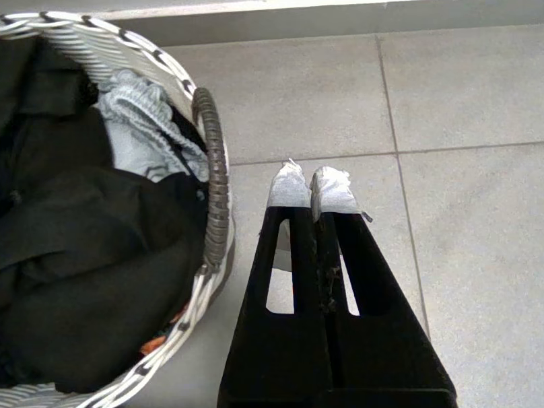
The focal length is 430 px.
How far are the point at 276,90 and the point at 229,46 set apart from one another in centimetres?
11.8

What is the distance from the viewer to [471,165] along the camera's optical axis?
0.682 metres

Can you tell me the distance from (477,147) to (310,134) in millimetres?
268

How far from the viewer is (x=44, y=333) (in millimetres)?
305

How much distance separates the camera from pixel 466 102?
71.4 cm

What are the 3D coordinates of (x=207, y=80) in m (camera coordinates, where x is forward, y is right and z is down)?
(0.731, -0.108, -0.209)

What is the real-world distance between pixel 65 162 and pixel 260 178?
0.343 metres

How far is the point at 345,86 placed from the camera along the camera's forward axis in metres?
0.731

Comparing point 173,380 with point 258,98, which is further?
point 258,98

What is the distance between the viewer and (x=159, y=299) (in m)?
0.296

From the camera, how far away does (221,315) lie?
0.647 metres

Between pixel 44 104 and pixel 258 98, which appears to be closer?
pixel 44 104

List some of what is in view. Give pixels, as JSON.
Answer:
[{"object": "laundry basket", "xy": [217, 176]}]

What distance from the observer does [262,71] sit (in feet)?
2.429

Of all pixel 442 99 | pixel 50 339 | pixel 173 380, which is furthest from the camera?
pixel 442 99

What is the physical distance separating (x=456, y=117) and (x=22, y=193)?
0.630 meters

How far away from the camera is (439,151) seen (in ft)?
2.267

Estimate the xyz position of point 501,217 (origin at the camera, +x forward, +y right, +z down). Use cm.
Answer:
(65.8, 34.9, 2.0)
